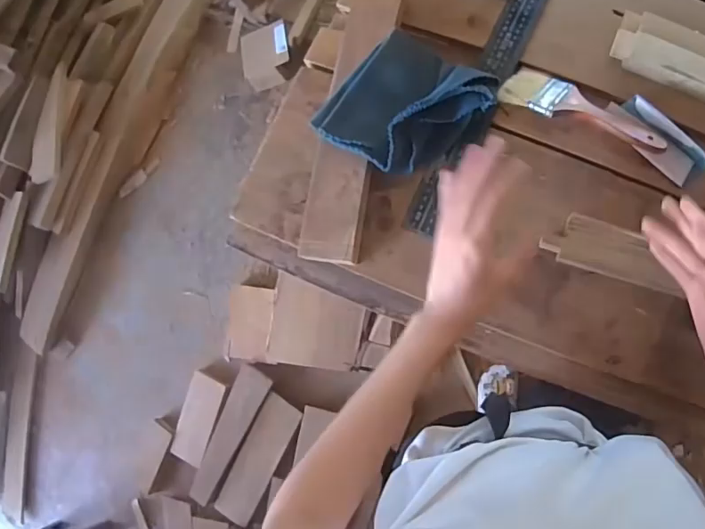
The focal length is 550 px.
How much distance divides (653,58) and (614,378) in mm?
353

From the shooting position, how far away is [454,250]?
483 mm

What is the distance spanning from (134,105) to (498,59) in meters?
1.512

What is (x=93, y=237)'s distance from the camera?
67.70 inches

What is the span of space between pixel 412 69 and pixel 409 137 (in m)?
0.092

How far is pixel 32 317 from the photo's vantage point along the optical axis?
172.0 cm

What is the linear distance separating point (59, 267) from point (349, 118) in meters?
1.542

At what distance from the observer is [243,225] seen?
0.638 m

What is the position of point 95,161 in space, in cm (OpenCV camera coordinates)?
(-90.0, -33.6, 171.4)

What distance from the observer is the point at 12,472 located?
173.2cm

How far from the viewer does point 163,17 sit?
5.782ft

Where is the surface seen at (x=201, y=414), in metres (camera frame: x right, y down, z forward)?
(-0.457, 0.433, 1.531)

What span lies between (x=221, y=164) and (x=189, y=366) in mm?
629

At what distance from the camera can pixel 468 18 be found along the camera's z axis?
0.606 metres

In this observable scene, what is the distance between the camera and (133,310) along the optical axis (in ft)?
5.558

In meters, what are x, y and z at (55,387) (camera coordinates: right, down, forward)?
(-1.101, 0.436, 1.746)

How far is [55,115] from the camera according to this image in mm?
1666
